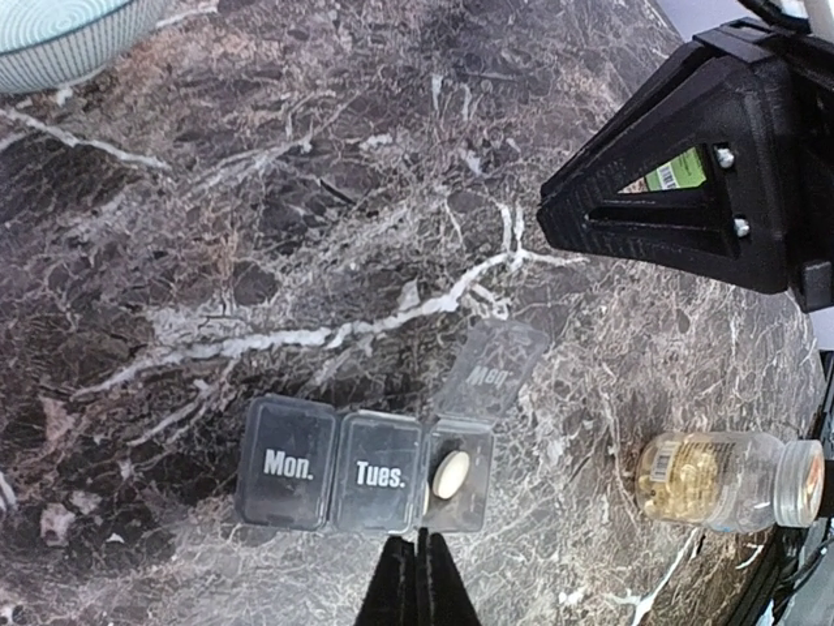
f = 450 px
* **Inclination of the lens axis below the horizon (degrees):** 63
